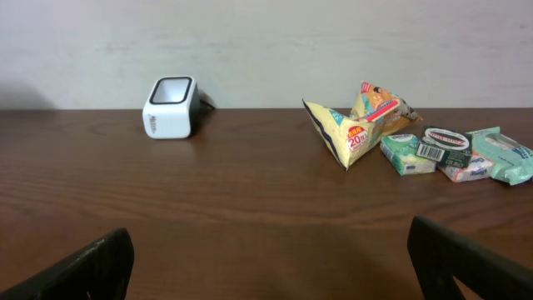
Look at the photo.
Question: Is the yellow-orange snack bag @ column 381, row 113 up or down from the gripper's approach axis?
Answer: Move the gripper down.

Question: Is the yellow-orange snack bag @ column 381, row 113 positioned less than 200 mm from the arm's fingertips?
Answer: No

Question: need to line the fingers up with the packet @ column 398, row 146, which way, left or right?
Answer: Right for the packet @ column 398, row 146.

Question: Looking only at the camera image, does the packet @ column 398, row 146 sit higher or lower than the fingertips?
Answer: The packet @ column 398, row 146 is higher in the camera image.

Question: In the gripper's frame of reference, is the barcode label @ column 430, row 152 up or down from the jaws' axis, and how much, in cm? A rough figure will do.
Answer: You'd move 9 cm down.

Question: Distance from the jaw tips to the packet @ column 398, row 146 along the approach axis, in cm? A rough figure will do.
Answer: Close to 30 cm.

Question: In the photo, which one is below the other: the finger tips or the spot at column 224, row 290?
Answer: In the photo, the spot at column 224, row 290 is below the finger tips.

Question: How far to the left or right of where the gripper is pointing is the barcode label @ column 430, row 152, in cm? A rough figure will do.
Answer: 23 cm right or so.

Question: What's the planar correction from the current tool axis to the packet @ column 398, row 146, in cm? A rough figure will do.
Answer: Go 20 cm right and 10 cm down.

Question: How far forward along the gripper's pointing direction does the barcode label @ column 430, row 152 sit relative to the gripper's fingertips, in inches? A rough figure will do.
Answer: Close to 11 in.

